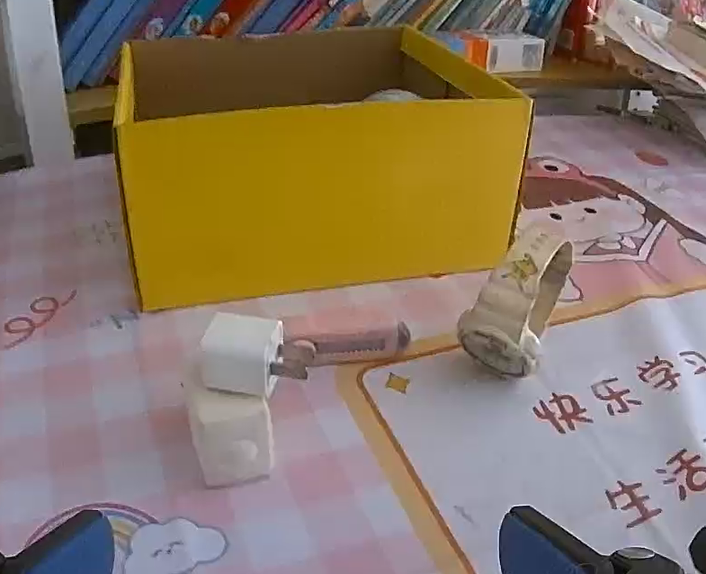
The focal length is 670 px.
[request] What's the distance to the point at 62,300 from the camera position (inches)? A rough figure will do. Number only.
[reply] 15
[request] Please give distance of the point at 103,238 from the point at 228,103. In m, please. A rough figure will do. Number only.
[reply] 0.16
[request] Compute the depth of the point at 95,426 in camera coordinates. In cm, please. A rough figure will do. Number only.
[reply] 30
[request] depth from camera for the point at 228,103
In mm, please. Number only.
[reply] 532
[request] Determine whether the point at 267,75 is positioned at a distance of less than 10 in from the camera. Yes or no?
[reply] no
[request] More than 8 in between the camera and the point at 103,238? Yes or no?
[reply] yes
